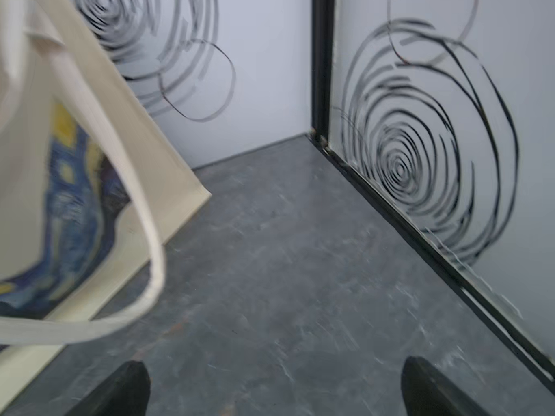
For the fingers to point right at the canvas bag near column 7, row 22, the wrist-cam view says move up.
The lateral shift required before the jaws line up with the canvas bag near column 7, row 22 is 0.169 meters to the left.
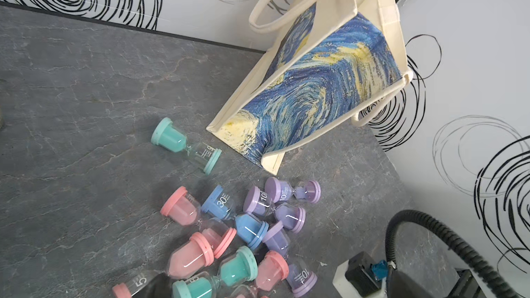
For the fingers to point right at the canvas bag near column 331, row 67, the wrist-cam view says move up.
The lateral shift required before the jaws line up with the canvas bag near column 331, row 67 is 0.077 meters to the right.
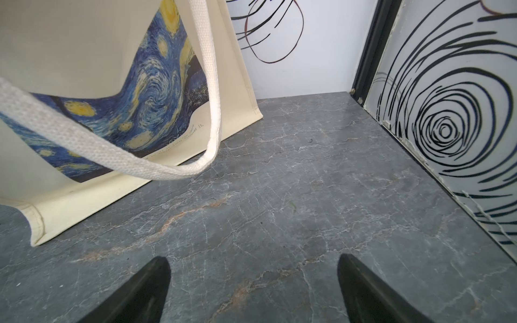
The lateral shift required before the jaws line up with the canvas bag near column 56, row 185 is 0.234 meters to the left.
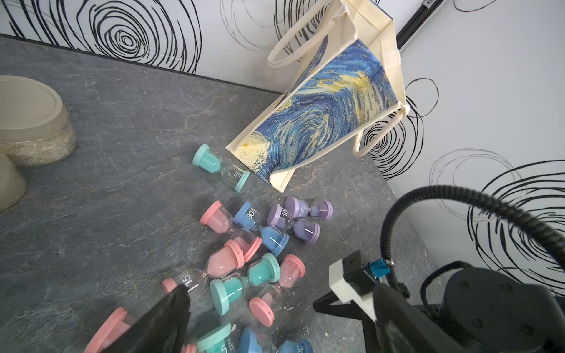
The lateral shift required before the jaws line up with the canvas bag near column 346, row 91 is 0.105 meters to the right.
